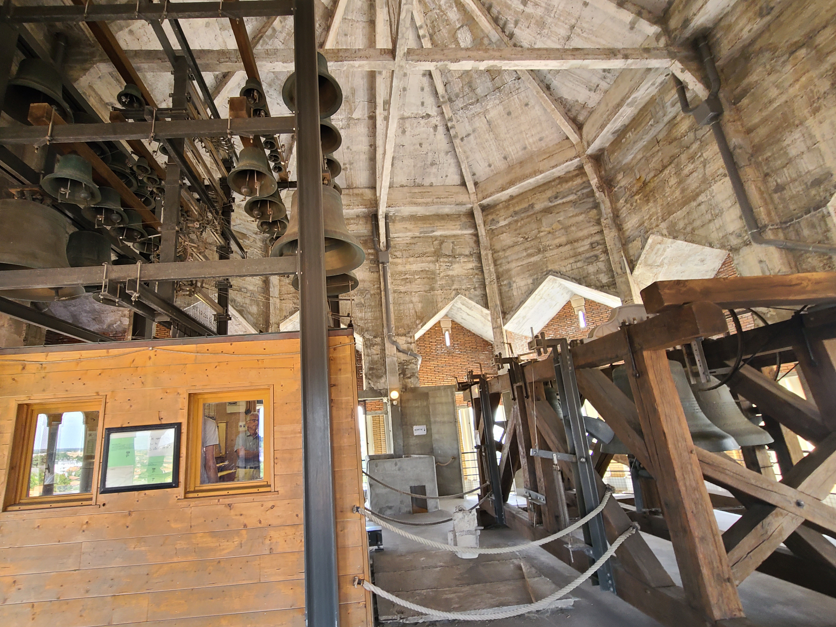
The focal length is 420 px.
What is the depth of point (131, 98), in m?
4.293
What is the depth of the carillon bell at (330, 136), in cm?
414.5
